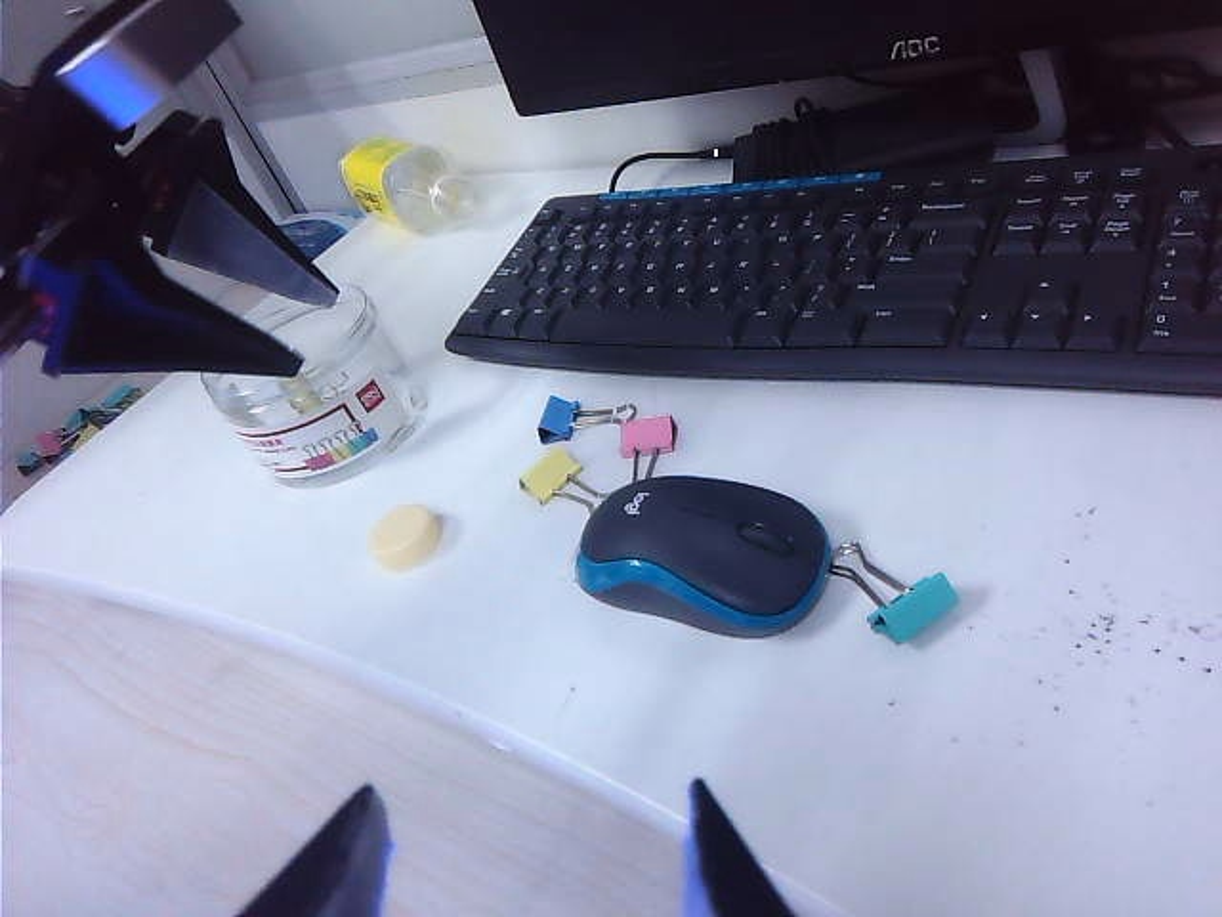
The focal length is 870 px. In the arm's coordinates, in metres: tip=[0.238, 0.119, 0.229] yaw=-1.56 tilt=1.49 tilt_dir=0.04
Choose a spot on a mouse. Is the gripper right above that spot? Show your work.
Mouse: pixel (715, 554)
Going straight down, the gripper lands: below the picture
Error right in the picture: about 0.000 m
Error up in the picture: about 0.170 m
Picture right, in the arm's axes = (cos(yaw), sin(yaw)) = (cos(-1.56), sin(-1.56)) = (0.011, -1.000)
Picture up, in the arm's axes = (-sin(yaw), cos(yaw)) = (1.000, 0.011)
Move = error right * picture right + error up * picture up = 0.000 * (0.011, -1.000) + 0.170 * (1.000, 0.011) = (0.170, 0.002) m
Goal = tip + move = (0.238, 0.119) + (0.170, 0.002) = (0.408, 0.121) m
Length of the move = sqrt(0.170^2 + 0.002^2) = 0.170 m
Lined up (within 0.02 m)? 0.170 >= 0.02, so no
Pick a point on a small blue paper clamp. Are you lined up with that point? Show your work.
Small blue paper clamp: pixel (562, 419)
Going straight down, the gripper lands: below the picture
Error right in the picture: about -0.074 m
Error up in the picture: about 0.308 m
Picture right, in the arm's axes = (cos(yaw), sin(yaw)) = (cos(-1.56), sin(-1.56)) = (0.011, -1.000)
Picture up, in the arm's axes = (-sin(yaw), cos(yaw)) = (1.000, 0.011)
Move = error right * picture right + error up * picture up = -0.074 * (0.011, -1.000) + 0.308 * (1.000, 0.011) = (0.307, 0.077) m
Goal = tip + move = (0.238, 0.119) + (0.307, 0.077) = (0.545, 0.196) m
Length of the move = sqrt(0.307^2 + 0.077^2) = 0.317 m
Lined up (within 0.02 m)? 0.317 >= 0.02, so no
